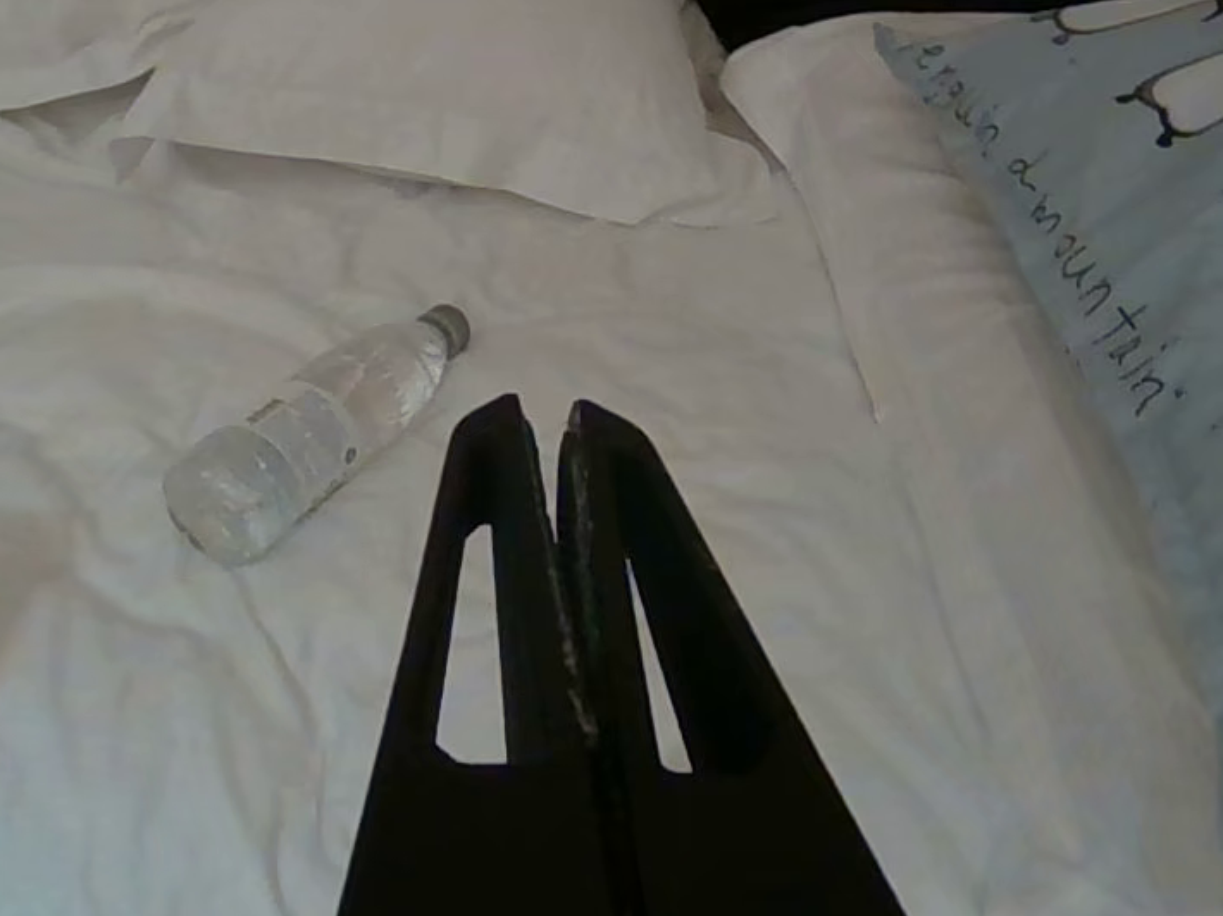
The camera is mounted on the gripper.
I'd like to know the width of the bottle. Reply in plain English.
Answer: Probably around 5.9 cm.
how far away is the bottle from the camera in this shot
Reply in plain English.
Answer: I'd say 57.1 cm.
